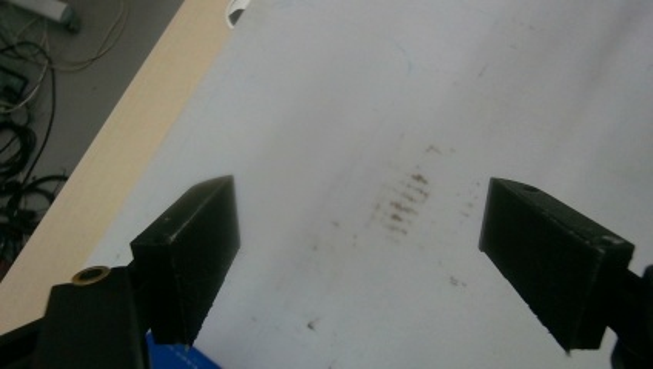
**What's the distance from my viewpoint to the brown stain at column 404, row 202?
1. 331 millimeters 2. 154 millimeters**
1.

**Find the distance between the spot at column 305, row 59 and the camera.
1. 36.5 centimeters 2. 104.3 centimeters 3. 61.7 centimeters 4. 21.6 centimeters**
1.

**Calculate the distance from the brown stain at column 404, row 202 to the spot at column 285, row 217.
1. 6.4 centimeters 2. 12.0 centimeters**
2.

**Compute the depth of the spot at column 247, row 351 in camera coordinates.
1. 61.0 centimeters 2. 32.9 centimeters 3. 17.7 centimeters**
2.

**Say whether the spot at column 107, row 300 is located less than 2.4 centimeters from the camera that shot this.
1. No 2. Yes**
1.

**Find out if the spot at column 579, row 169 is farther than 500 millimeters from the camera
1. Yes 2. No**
2.

